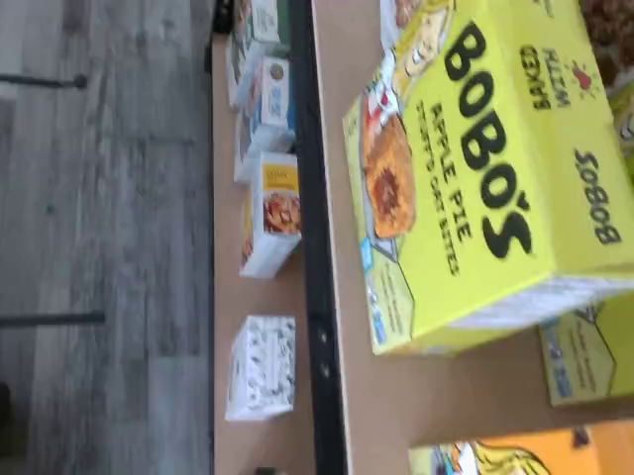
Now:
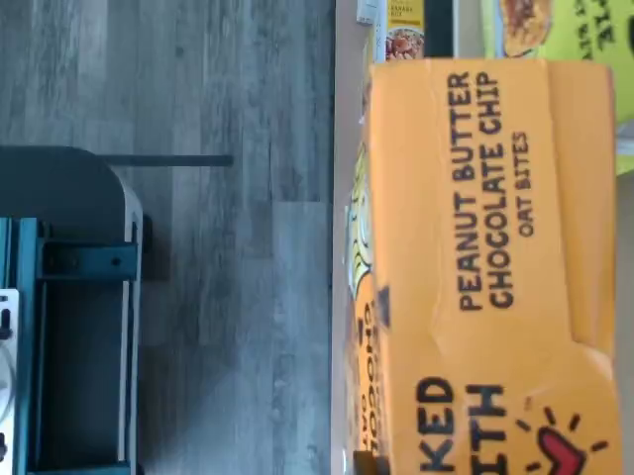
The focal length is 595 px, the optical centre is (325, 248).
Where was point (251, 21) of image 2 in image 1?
[128, 180]
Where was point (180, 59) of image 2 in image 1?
[51, 217]
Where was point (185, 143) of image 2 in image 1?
[53, 301]
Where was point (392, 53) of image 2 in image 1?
[271, 215]
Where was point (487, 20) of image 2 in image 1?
[358, 204]
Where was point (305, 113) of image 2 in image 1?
[184, 267]
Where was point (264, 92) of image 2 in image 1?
[140, 247]
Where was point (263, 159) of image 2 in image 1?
[138, 315]
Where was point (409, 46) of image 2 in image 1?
[284, 206]
